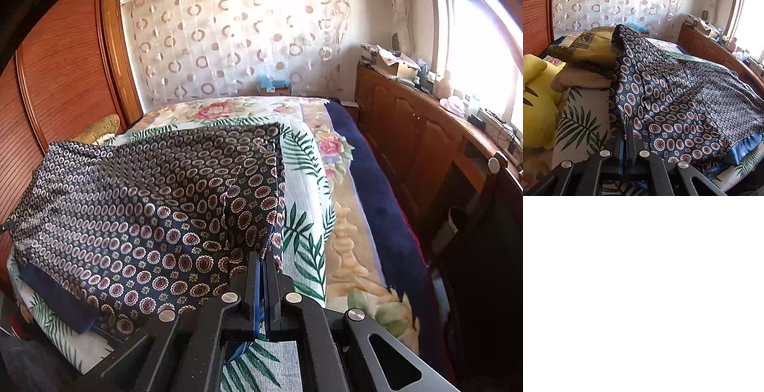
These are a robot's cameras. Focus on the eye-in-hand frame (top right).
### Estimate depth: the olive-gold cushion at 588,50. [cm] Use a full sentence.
Relative to the camera, the olive-gold cushion at 588,50 sits at a depth of 19.4 centimetres.

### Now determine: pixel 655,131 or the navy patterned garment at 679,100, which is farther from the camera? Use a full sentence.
Between pixel 655,131 and the navy patterned garment at 679,100, the object deeper in the scene is the navy patterned garment at 679,100.

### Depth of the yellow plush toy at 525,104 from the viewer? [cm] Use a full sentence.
The yellow plush toy at 525,104 sits 22.2 centimetres from the camera.

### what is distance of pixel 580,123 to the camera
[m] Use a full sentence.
From the lens, pixel 580,123 is about 0.160 metres away.

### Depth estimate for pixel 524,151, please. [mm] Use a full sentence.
The range from the camera to pixel 524,151 is 221 millimetres.

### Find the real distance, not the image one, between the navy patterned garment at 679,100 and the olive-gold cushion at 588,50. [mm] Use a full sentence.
From the navy patterned garment at 679,100 to the olive-gold cushion at 588,50 it is 191 millimetres.

